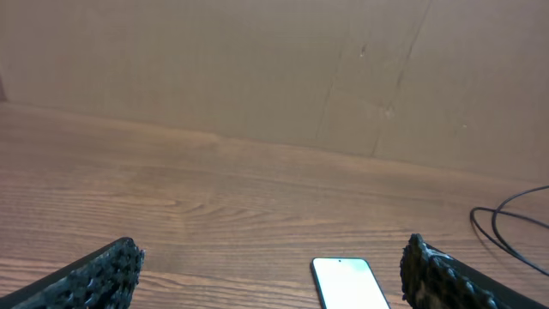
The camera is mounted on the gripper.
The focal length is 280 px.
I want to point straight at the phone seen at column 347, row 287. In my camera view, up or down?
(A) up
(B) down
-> (B) down
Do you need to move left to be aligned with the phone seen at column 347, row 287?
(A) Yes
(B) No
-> (B) No
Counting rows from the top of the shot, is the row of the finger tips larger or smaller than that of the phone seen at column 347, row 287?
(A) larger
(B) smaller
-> (B) smaller
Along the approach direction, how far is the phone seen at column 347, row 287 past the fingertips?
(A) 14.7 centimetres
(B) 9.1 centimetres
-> (A) 14.7 centimetres
